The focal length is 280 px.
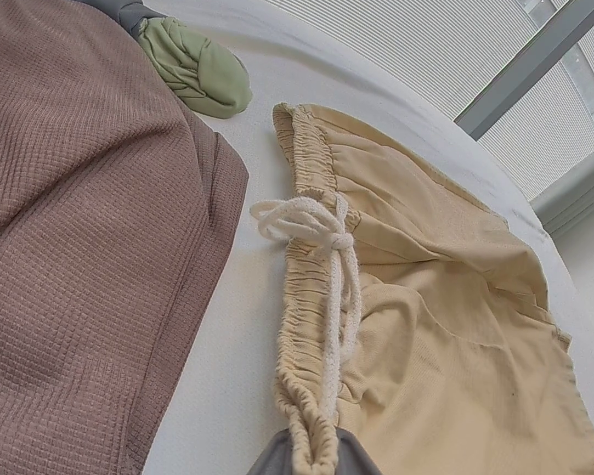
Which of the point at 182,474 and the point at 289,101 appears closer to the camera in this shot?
the point at 182,474

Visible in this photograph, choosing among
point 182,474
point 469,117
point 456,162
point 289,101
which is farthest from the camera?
point 469,117

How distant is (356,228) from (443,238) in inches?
3.44

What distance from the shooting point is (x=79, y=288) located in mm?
93

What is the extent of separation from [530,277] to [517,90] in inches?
51.56

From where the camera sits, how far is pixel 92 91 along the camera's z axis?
130mm

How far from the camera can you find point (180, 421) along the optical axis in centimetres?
9.7

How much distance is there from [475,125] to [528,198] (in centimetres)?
70.6

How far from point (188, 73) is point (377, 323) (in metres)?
0.247

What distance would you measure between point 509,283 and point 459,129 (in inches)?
44.26

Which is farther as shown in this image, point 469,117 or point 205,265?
point 469,117

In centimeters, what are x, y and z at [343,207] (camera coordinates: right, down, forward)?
(2.5, -1.7, 15.6)

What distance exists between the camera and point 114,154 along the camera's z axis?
126mm

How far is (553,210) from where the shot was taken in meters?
1.381

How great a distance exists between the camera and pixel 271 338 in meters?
0.142

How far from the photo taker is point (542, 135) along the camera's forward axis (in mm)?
1199

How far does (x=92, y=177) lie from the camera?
11.4 centimetres

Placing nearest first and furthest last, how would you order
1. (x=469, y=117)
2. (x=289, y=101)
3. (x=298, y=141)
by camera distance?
1. (x=298, y=141)
2. (x=289, y=101)
3. (x=469, y=117)

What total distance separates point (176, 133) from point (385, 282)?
15.6cm

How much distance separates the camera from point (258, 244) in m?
0.177

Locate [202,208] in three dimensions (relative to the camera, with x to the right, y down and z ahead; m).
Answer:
(-0.053, -0.017, 0.158)

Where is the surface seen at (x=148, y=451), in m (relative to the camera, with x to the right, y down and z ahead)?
(-0.059, 0.080, 0.083)

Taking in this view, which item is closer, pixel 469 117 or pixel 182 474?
pixel 182 474
